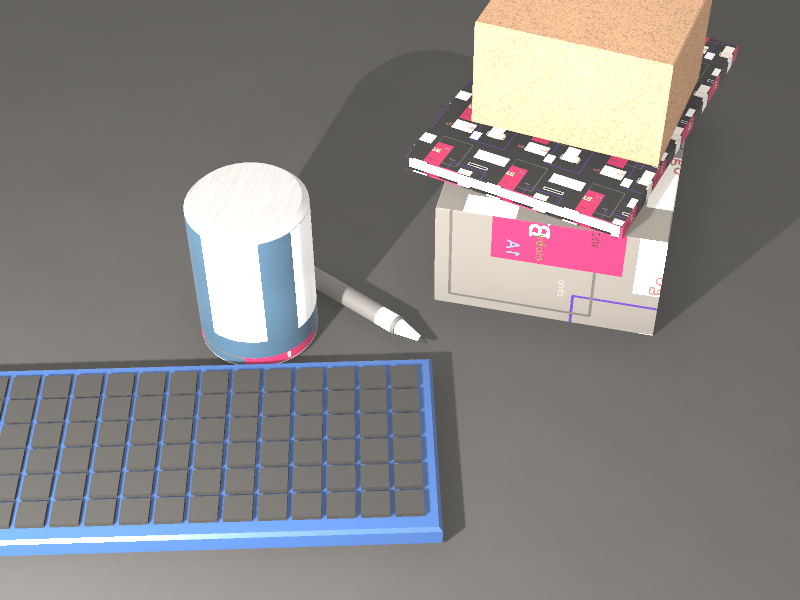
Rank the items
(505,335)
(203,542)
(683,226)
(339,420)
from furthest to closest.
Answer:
(683,226) > (505,335) > (339,420) > (203,542)

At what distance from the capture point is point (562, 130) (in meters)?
0.865

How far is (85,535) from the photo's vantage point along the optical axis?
75.1cm

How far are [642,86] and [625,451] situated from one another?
21.7 centimetres

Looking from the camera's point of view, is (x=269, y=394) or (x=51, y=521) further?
(x=269, y=394)

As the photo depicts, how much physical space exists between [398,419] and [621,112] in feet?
0.758

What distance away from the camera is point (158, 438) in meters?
0.798

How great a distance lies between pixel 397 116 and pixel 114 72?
0.762ft

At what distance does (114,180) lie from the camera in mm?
992

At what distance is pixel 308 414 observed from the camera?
811mm

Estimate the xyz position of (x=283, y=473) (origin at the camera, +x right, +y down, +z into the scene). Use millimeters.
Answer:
(-66, 98, 777)

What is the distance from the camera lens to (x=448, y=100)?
1058 mm

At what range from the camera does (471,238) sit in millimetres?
855

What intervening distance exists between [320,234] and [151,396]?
0.189 meters

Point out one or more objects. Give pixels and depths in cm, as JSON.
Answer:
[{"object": "can", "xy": [252, 262], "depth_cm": 79.2}, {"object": "box", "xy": [589, 71], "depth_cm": 82.7}]

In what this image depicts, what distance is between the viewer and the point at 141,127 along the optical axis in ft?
3.403

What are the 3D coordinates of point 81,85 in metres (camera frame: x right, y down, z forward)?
(-0.249, -0.168, 1.077)

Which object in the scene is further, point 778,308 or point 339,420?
point 778,308
